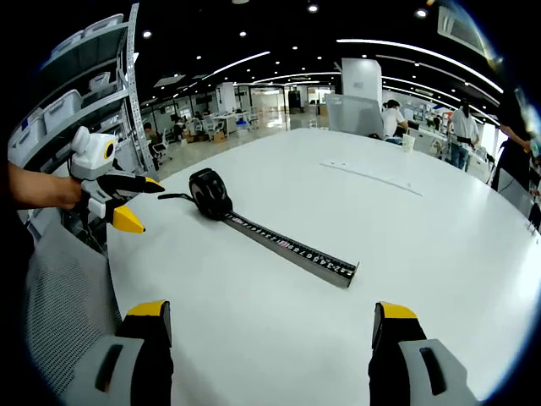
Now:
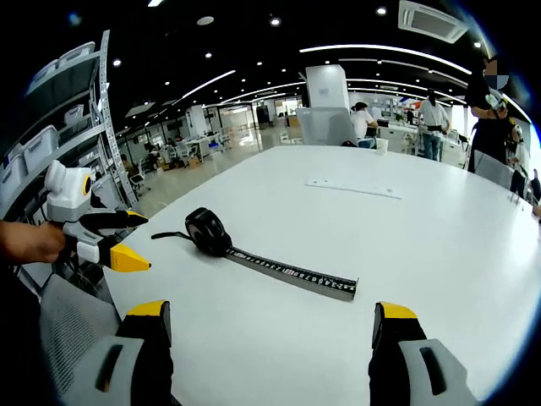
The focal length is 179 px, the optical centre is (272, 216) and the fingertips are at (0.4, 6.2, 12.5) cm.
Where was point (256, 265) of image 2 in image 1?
[252, 232]
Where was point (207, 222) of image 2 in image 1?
[209, 182]
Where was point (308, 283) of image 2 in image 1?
[302, 260]
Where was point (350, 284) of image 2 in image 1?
[348, 268]
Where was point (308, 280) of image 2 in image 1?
[303, 256]
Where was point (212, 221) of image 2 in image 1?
[214, 181]
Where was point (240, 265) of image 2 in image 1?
[237, 231]
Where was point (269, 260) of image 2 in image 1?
[265, 228]
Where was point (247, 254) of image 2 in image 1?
[245, 220]
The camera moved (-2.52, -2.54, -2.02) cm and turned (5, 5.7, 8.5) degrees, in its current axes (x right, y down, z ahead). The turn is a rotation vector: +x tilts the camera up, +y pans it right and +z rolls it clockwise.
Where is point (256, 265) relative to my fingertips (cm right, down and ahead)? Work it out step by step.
Same point in image 1: (252, 232)
Lens distortion: small
Corrected for the turn = (252, 232) rotated by (-5, -5.7, -8.5) degrees = (237, 252)
Parallax in x = 237 - 256 = -19 px
Pixels from centre = 237 - 272 = -35 px
Depth = (focal length * move right - pixels from centre * move ahead) / parallax = (179 * (-2.52) - (-35) * (-2.02)) / (-19) = (-451.08 - 70.7) / (-19) = -521.78 / (-19) = 27.5 cm
Right of the camera ~ -2.5 cm
Down from the camera ~ 7.7 cm
From the fingertips = (right, down, depth) - fingertips = (-2.5, 7.7, 27.5) - (0.4, 6.2, 12.5) = (-2.9, 1.5, 15.0) cm
Is that point where the fingertips would close? no
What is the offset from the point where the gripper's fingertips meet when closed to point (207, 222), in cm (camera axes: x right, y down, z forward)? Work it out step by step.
Same point in image 1: (209, 182)
Lens distortion: small
Corrected for the turn = (209, 182) rotated by (-5, -5.7, -8.5) degrees = (186, 208)
Parallax in x = 186 - 207 = -21 px
Pixels from centre = 186 - 272 = -86 px
Depth = (focal length * move right - pixels from centre * move ahead) / parallax = (179 * (-2.52) - (-86) * (-2.02)) / (-21) = (-451.08 - 173.72) / (-21) = -624.8 / (-21) = 29.8 cm
Right of the camera ~ -11.3 cm
Down from the camera ~ 1.1 cm
From the fingertips = (right, down, depth) - fingertips = (-11.3, 1.1, 29.8) - (0.4, 6.2, 12.5) = (-11.7, -5.1, 17.3) cm
Is that point where the fingertips would close? no
